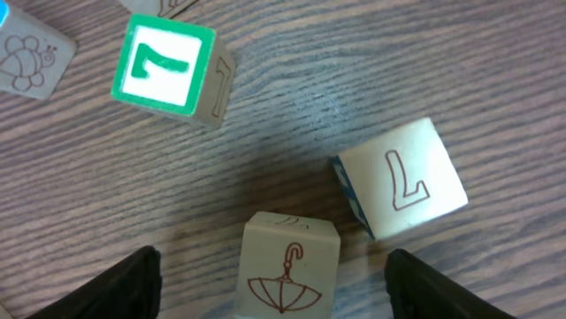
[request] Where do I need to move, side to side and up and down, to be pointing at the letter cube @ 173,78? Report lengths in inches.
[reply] left by 1.3in / up by 2.2in
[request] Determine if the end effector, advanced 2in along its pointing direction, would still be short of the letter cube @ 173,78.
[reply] nope
